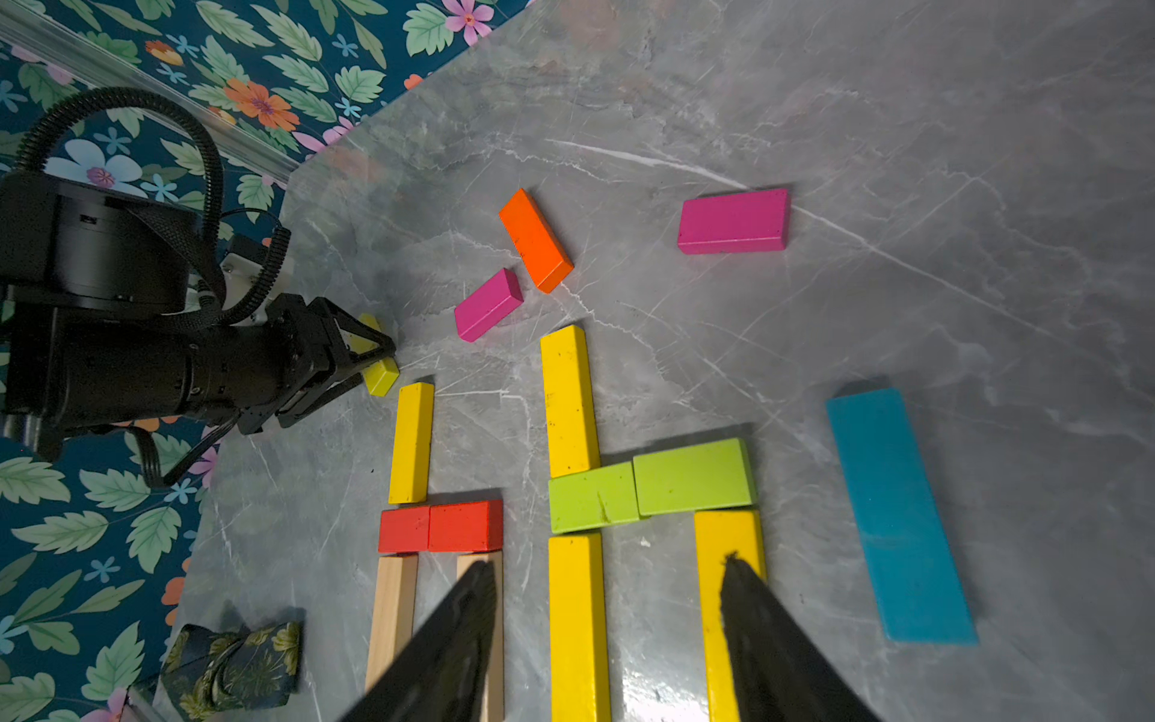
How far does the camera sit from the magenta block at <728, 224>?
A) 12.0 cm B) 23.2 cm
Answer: B
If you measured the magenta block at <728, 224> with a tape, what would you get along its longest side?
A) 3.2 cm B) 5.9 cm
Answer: B
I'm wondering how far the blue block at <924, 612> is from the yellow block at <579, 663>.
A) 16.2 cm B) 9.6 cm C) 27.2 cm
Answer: A
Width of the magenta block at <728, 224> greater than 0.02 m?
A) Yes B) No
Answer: A
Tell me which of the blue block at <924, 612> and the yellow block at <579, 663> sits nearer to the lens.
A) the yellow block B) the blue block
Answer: B
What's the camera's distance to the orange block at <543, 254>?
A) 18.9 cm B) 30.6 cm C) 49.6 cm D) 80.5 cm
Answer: B
